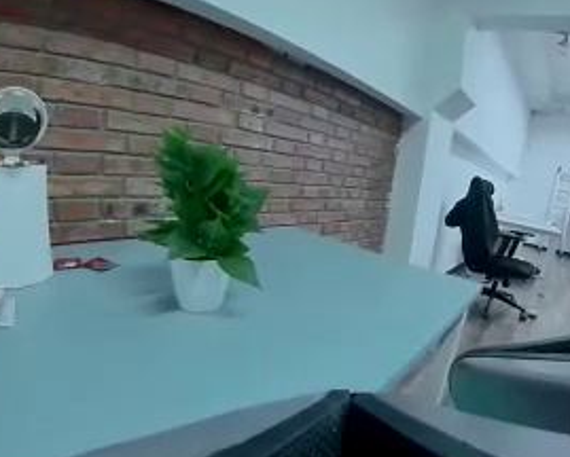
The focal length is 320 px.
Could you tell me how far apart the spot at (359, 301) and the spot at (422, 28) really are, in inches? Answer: ~67.7 inches
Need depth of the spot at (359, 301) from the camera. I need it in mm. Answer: It's 625 millimetres away.
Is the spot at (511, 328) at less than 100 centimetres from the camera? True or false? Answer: false
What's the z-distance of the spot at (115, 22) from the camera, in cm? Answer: Roughly 72.4 centimetres from the viewpoint.
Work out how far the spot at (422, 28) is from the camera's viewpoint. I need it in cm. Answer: That's 155.3 centimetres.
